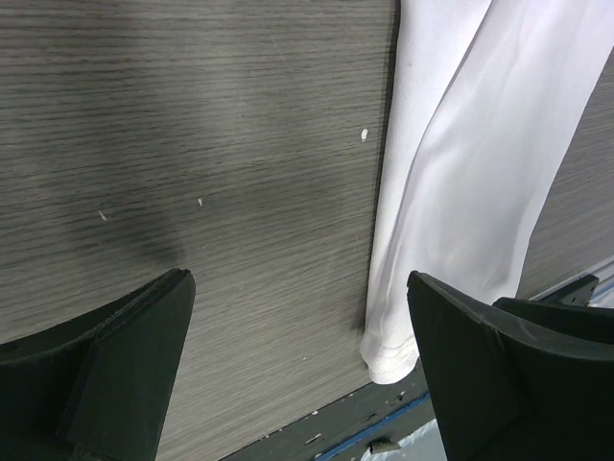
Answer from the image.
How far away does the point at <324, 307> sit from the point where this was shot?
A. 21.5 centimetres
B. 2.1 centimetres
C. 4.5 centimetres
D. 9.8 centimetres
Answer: A
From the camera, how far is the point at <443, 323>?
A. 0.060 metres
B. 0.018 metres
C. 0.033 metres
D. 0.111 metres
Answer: D
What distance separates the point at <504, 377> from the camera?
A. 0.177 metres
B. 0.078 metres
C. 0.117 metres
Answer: B
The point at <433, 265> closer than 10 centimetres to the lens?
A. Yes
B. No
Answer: B
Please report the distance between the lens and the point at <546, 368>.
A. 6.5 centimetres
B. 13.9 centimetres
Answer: A
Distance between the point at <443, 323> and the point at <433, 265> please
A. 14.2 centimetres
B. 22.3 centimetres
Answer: A
